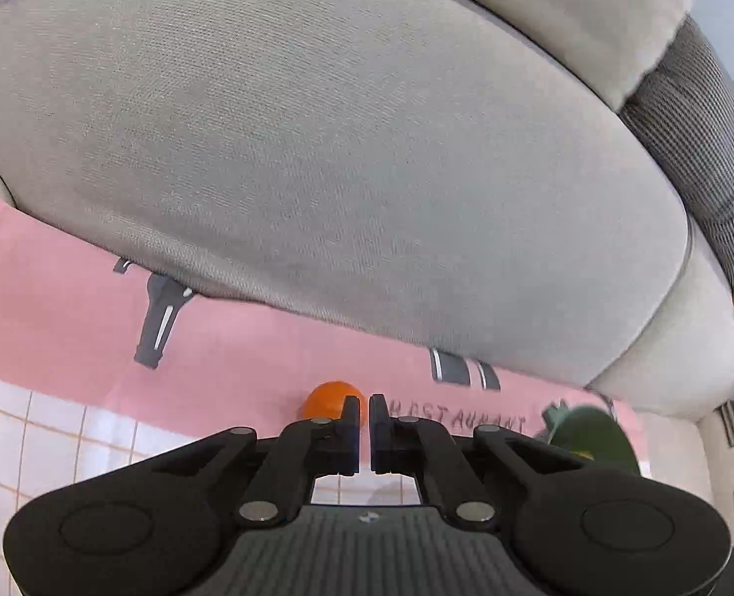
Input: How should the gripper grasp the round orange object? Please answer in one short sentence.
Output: Close the jaws gently around its sides so that it is neither crushed nor allowed to roll away.
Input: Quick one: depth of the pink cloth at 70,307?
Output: 19.7 cm
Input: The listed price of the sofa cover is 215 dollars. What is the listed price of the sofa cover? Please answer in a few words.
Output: 215 dollars
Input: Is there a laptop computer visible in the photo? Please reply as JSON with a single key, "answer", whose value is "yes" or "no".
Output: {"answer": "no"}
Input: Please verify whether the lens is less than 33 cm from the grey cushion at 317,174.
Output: yes
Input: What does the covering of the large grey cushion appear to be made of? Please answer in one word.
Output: Fabric
